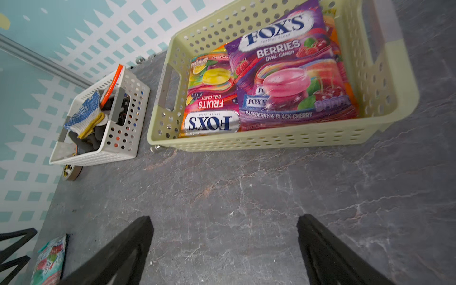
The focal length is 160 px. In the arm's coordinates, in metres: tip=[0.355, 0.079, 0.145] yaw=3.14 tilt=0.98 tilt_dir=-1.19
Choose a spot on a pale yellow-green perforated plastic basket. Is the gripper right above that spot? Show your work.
Pale yellow-green perforated plastic basket: at (271, 143)
Where the gripper would land: (277, 221)
Gap right in the image ≈ 0.011 m, ignoring height (the point only appears left of the landing spot because of the viewpoint)
Gap up in the image ≈ 0.088 m
Image right, in the arm's axes = (cos(yaw), sin(yaw)) = (cos(3.14), sin(3.14)) = (-1.000, 0.002)
Image up, in the arm's axes = (-sin(yaw), cos(yaw)) = (-0.002, -1.000)
Move = gap right × image right + gap up × image up = 0.011 × (-1.000, 0.002) + 0.088 × (-0.002, -1.000) = (-0.011, -0.088) m
Target = tip + move = (0.355, 0.079) + (-0.011, -0.088) = (0.344, -0.009) m
Length of the move = √((-0.011)² + (-0.088)²) = 0.089 m
Lined up (within 0.02 m)? 0.089 ≥ 0.02, so no
